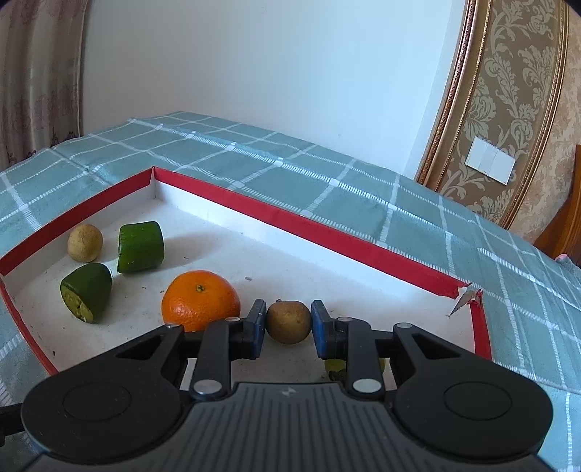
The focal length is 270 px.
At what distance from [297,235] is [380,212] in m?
0.167

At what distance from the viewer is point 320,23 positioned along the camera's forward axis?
1.802 feet

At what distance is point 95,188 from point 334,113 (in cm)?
63.3

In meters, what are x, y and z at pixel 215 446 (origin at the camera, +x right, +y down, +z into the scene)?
(-0.013, 0.037, 0.037)

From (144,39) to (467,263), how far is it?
3.330ft

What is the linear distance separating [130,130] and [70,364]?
0.466 meters

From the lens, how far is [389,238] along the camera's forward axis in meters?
0.288

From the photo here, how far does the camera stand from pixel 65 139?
2.452ft

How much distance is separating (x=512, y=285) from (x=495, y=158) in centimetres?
51.4

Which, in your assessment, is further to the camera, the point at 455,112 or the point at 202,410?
the point at 455,112

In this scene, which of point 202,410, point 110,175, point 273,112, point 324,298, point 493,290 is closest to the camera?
point 202,410

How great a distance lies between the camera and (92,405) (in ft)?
0.130

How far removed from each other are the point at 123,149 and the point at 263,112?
46.9cm

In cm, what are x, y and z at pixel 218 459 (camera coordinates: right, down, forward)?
(-1.2, 3.8, 3.5)

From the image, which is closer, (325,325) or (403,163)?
(325,325)

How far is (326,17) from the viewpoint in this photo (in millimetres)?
536

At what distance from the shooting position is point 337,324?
98mm

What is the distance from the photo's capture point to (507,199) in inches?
24.75

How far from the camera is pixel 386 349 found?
3.36 inches

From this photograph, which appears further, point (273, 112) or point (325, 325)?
point (273, 112)

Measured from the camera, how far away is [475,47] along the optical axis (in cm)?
42.3

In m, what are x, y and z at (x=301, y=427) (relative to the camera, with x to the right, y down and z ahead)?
(0.003, 0.036, 0.044)

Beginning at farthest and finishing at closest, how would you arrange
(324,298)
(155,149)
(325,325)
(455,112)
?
(455,112), (155,149), (324,298), (325,325)
